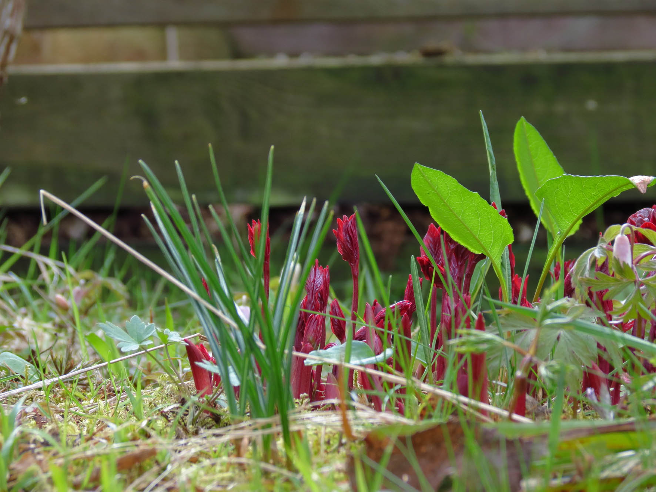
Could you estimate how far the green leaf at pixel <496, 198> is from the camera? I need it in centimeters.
59.1 centimeters or so.
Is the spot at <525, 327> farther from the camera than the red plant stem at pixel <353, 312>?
no
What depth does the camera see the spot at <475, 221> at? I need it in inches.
Roughly 20.7 inches.
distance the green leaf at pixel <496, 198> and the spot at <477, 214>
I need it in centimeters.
About 7.1 centimeters, straight-line.
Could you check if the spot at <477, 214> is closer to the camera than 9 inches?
no
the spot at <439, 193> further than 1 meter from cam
no
